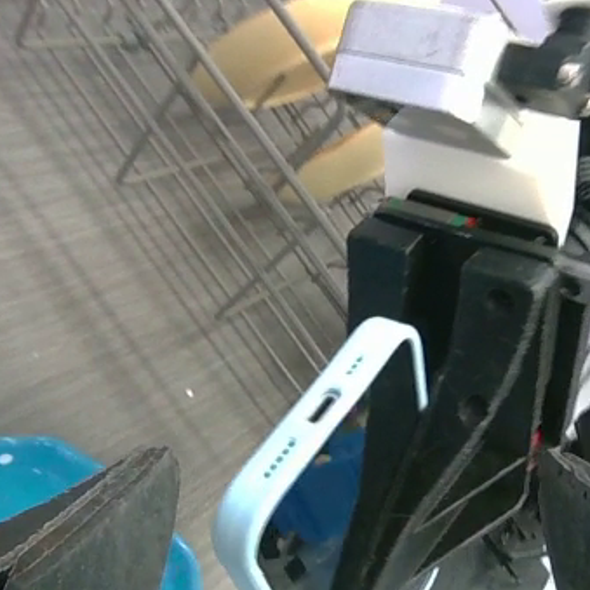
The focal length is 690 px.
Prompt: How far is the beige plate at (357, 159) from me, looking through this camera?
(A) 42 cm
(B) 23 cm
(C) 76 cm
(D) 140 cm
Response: A

